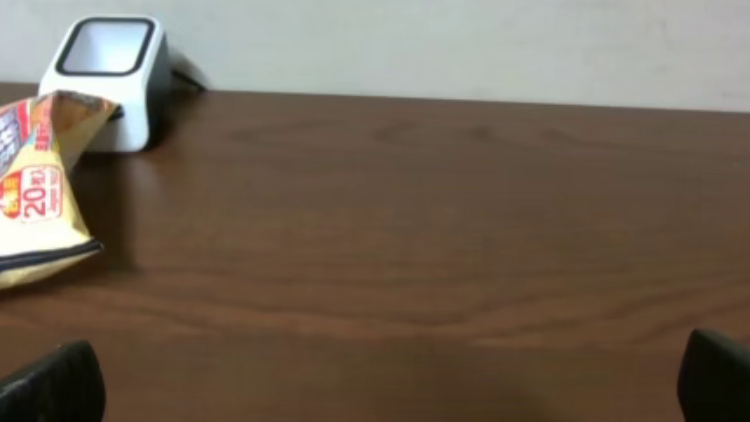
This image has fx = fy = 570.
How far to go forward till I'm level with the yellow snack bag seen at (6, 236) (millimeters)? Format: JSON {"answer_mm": 191}
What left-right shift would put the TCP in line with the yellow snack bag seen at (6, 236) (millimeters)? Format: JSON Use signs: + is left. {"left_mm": 205}
